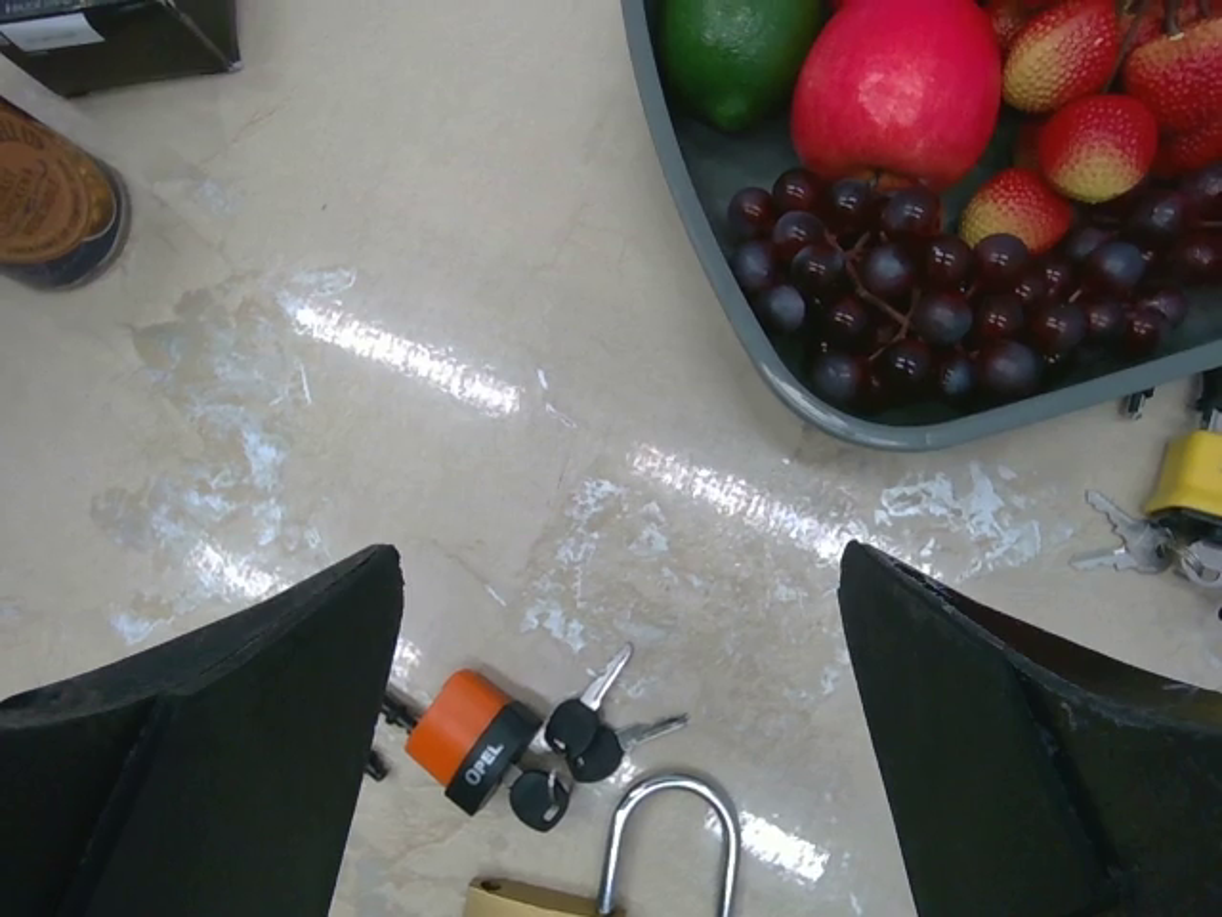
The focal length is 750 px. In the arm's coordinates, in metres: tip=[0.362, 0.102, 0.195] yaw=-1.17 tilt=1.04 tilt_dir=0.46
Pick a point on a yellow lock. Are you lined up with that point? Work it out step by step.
Yellow lock: pixel (1194, 476)
Where the gripper would land if lowered straight down: (662, 578)
Error right in the image ≈ 0.208 m
Error up in the image ≈ 0.038 m
Image right, in the arm's axes = (cos(yaw), sin(yaw)) = (cos(-1.17), sin(-1.17)) = (0.390, -0.921)
Image up, in the arm's axes = (-sin(yaw), cos(yaw)) = (0.921, 0.390)
Move = error right * image right + error up * image up = 0.208 * (0.390, -0.921) + 0.038 * (0.921, 0.390) = (0.116, -0.177) m
Goal = tip + move = (0.362, 0.102) + (0.116, -0.177) = (0.478, -0.075) m
Length of the move = sqrt(0.116^2 + (-0.177)^2) = 0.212 m
Lined up (within 0.02 m)? 0.212 >= 0.02, so no
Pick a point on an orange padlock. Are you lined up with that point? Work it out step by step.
Orange padlock: pixel (474, 738)
Where the gripper would land if lowered straight down: (662, 578)
Error right in the image ≈ -0.076 m
Error up in the image ≈ -0.064 m
Image right, in the arm's axes = (cos(yaw), sin(yaw)) = (cos(-1.17), sin(-1.17)) = (0.390, -0.921)
Image up, in the arm's axes = (-sin(yaw), cos(yaw)) = (0.921, 0.390)
Move = error right * image right + error up * image up = -0.076 * (0.390, -0.921) + (-0.064) * (0.921, 0.390) = (-0.089, 0.045) m
Goal = tip + move = (0.362, 0.102) + (-0.089, 0.045) = (0.273, 0.147) m
Length of the move = sqrt((-0.089)^2 + 0.045^2) = 0.100 m
Lined up (within 0.02 m)? 0.100 >= 0.02, so no
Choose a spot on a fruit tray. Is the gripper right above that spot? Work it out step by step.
Fruit tray: pixel (917, 436)
Where the gripper would land if lowered straight down: (662, 578)
Error right in the image ≈ 0.092 m
Error up in the image ≈ 0.048 m
Image right, in the arm's axes = (cos(yaw), sin(yaw)) = (cos(-1.17), sin(-1.17)) = (0.390, -0.921)
Image up, in the arm's axes = (-sin(yaw), cos(yaw)) = (0.921, 0.390)
Move = error right * image right + error up * image up = 0.092 * (0.390, -0.921) + 0.048 * (0.921, 0.390) = (0.080, -0.066) m
Goal = tip + move = (0.362, 0.102) + (0.080, -0.066) = (0.442, 0.036) m
Length of the move = sqrt(0.080^2 + (-0.066)^2) = 0.104 m
Lined up (within 0.02 m)? 0.104 >= 0.02, so no
